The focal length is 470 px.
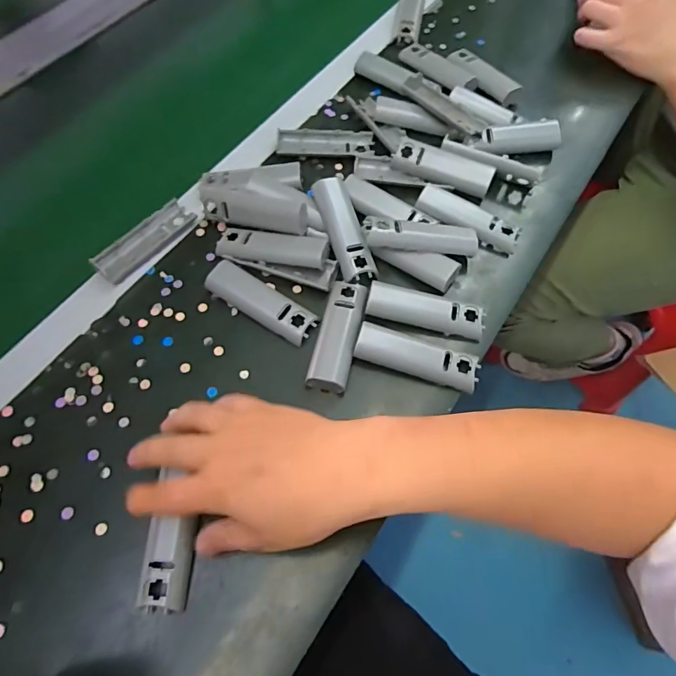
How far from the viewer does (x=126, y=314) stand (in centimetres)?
42.1

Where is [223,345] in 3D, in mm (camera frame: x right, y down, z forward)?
(-100, 6, 410)

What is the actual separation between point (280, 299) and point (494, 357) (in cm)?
83.5

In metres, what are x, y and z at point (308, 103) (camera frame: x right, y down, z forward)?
(-0.035, -0.282, 0.562)

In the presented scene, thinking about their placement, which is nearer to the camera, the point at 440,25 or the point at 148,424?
the point at 148,424

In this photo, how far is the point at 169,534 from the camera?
329mm

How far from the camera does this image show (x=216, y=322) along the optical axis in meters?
0.420

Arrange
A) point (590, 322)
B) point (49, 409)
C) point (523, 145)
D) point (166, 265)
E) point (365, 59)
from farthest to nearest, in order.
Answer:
point (590, 322), point (365, 59), point (523, 145), point (166, 265), point (49, 409)

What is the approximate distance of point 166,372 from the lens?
0.399 metres

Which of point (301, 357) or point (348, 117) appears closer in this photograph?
point (301, 357)

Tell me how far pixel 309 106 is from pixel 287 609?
1.710 ft

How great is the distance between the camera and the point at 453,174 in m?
0.481

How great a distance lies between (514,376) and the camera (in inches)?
44.48

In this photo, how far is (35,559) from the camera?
0.336m

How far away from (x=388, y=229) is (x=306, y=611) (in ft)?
1.017

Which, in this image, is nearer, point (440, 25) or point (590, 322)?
point (440, 25)

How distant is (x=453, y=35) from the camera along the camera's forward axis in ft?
2.062

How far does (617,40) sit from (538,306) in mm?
338

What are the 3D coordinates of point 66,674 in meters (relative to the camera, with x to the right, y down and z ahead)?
(-0.179, 0.222, 0.308)

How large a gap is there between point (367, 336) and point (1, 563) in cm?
31.4

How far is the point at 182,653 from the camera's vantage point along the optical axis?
0.310 metres

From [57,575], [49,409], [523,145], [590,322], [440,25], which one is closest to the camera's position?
[57,575]

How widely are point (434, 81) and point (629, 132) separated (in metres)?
0.423
